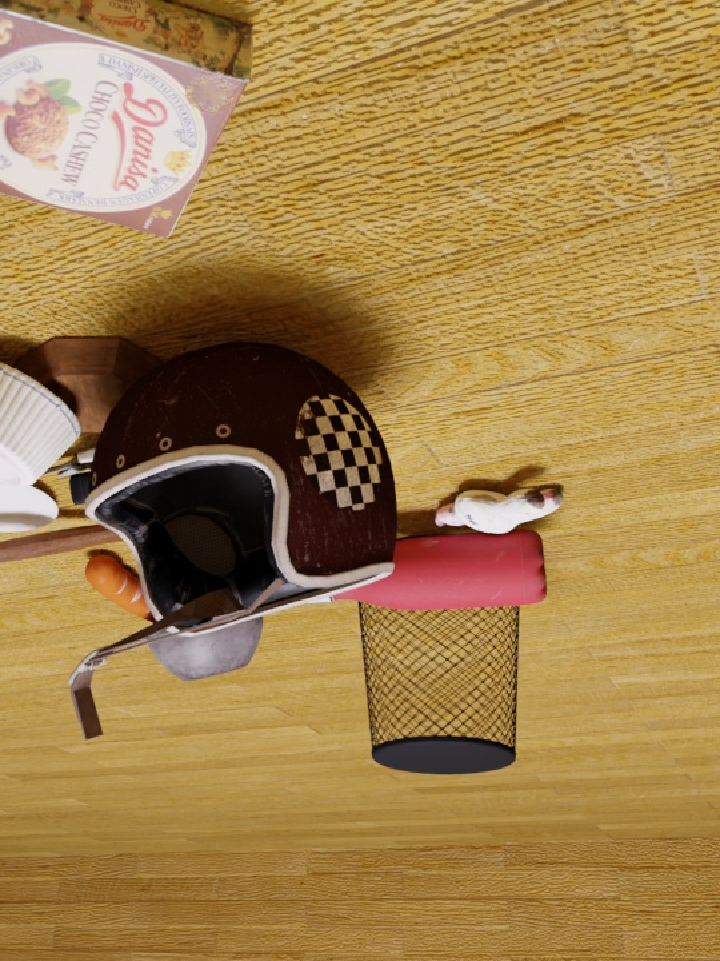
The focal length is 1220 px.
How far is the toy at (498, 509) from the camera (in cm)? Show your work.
Edges: (435, 513), (560, 505)
True size ≈ 11.8 cm
Size in pixels = √((560 − 435)² + (513 − 505)²) = 125 px
Depth = focal length × true size ÷ size in pixels = 1220 × 11.8 ÷ 125 = 115.2 cm
